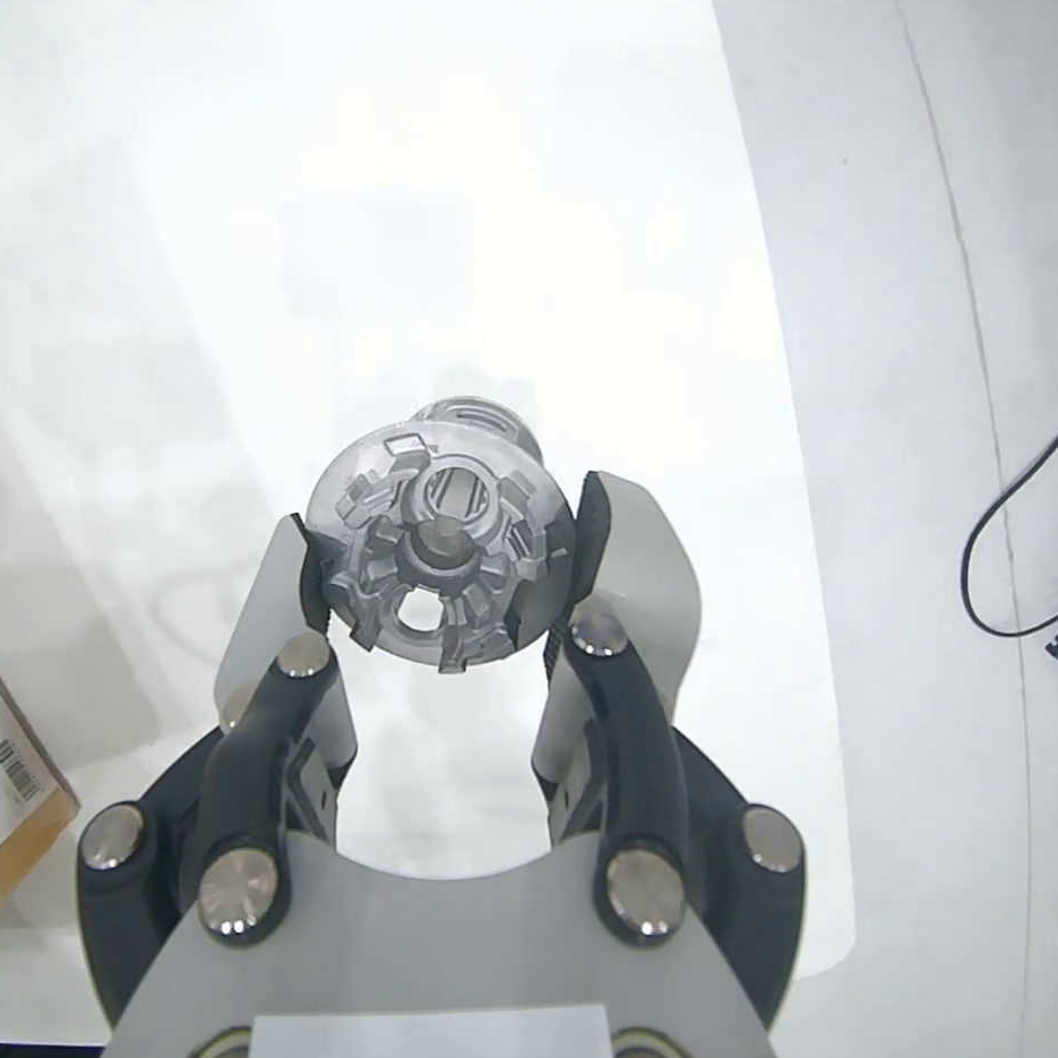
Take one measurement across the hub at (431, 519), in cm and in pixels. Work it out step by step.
Physical size ≈ 5.1 cm
Edges: (388, 427), (498, 660)
Size in pixels = √((498 - 388)² + (660 - 427)²) = 258 px
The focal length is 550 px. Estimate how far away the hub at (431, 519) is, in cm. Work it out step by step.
Distance from the camera = focal length × physical size / size in pixels = 550 × 5.1 / 258 = 10.9 cm
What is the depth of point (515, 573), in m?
0.109
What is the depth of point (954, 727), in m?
0.819
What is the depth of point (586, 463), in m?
0.211
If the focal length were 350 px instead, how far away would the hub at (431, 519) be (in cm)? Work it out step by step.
Distance from the camera = focal length × physical size / size in pixels = 350 × 5.1 / 258 = 6.9 cm
